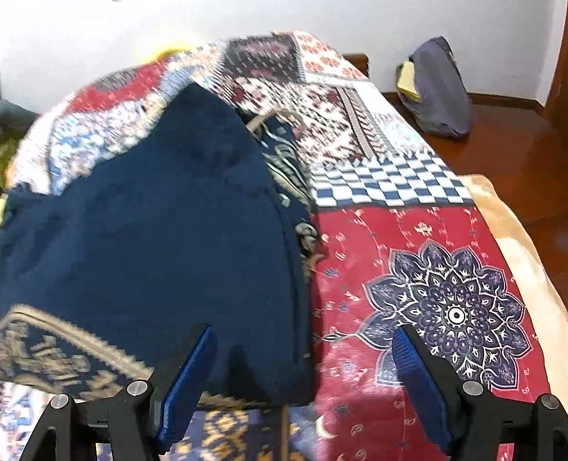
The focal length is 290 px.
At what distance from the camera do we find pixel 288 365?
143 mm

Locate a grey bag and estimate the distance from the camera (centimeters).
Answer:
[441, 86], 100.5 centimeters

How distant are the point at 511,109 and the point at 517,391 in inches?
73.70

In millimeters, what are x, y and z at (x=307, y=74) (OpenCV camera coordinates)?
(39, -292, 484)

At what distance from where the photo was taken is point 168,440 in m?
0.06

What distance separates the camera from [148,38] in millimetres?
966

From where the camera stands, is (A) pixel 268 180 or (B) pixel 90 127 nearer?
(A) pixel 268 180

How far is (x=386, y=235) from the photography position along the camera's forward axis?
0.699 feet

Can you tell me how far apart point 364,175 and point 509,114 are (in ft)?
5.40

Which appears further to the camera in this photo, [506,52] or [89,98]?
[506,52]

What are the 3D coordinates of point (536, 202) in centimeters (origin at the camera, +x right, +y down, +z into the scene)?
(97.9, -13.9, 81.1)

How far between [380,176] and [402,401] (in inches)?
8.39

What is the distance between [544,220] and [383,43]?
1017 millimetres

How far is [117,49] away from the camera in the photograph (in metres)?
0.96

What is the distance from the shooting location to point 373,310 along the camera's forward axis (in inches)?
6.83

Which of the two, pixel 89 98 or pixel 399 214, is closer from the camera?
pixel 399 214

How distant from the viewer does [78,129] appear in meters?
0.46

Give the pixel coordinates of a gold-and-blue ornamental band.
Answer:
(52,359)

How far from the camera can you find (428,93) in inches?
40.70
